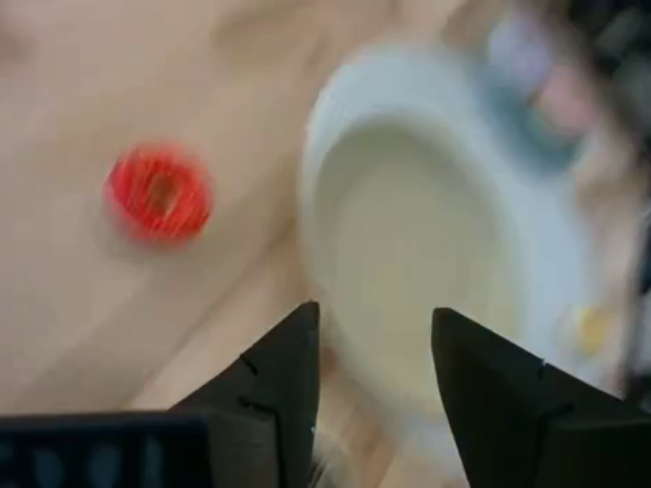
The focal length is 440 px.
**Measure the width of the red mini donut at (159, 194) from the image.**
approx. 0.042 metres

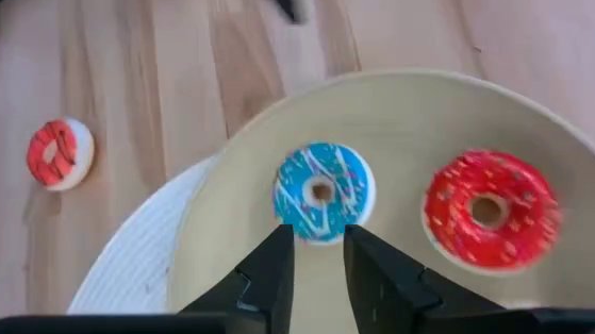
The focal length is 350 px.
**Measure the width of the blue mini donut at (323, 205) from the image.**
approx. 0.046 metres

